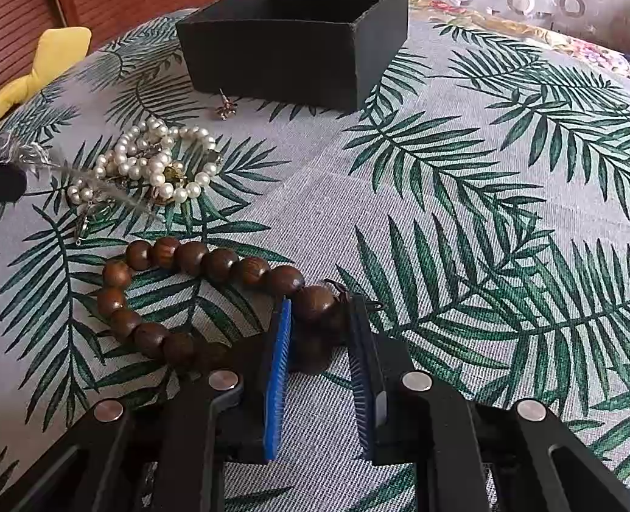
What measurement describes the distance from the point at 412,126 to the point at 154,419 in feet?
0.617

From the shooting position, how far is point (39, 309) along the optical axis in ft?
0.476

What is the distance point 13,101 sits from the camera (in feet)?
1.471

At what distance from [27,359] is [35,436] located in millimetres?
38

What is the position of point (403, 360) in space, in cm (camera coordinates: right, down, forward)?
(2.3, 2.7, 9.2)

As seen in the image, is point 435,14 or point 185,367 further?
point 435,14

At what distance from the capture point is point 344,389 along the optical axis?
11.8 centimetres

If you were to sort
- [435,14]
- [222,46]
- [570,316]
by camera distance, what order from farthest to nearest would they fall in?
[435,14] > [222,46] > [570,316]

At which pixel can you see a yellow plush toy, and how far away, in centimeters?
[40,63], 45.9 centimeters

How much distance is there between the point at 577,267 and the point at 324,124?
0.503 ft

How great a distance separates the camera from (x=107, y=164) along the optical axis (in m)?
0.193

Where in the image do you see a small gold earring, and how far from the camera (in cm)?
(224,107), 21.7 cm

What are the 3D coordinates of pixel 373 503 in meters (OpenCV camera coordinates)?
(0.017, 0.075, 0.094)

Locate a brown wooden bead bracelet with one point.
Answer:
(198, 293)

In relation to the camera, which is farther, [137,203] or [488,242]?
[137,203]

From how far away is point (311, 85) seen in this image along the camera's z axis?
20.3 centimetres

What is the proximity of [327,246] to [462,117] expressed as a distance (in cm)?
12.1

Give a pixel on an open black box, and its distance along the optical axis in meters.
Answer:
[299, 41], 0.180 meters

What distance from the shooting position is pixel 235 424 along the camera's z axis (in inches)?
2.89

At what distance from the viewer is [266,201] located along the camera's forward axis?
0.171 m

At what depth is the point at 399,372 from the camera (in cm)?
8.7
